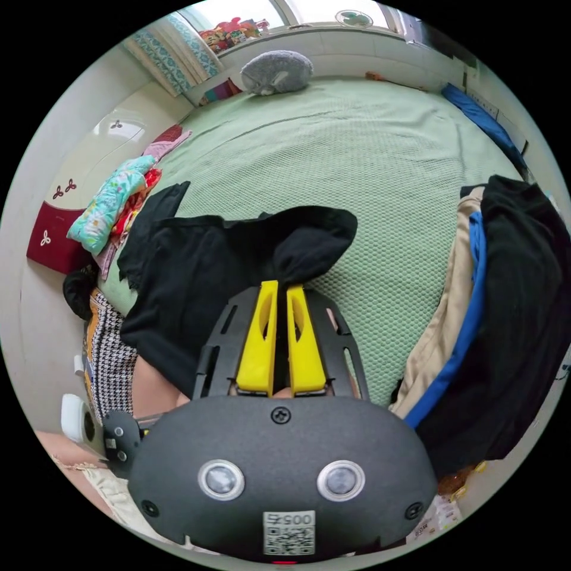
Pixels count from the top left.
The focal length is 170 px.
Can you tell how far pixel (397,336) is from the camera? Use centimetres. Round it. Answer in JSON.
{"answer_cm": 19}
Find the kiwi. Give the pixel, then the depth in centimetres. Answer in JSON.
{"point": null, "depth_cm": null}
Where in the image can you see the green bed? Answer in JSON.
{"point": [357, 166]}
